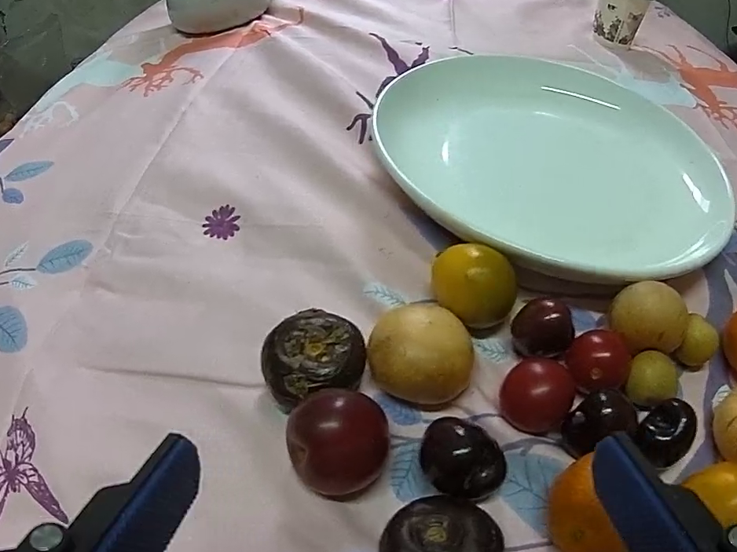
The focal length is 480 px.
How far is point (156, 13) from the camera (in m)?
0.563
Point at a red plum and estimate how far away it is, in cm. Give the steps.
Position in the image: (338, 454)
Edges: (287, 444), (390, 444)
Span in the image = 390 - 287 = 103 px
Real span ~ 3.8 cm
Distance = focal length * real span / span in the image = 480 * 3.8 / 103 = 17.7 cm
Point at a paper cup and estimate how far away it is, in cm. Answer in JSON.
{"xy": [623, 10], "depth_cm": 45.4}
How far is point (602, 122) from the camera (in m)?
0.355
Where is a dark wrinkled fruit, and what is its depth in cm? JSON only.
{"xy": [442, 548], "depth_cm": 14.9}
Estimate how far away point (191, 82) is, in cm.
40.4
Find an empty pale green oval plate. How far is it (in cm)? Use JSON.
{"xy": [552, 169], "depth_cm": 31.2}
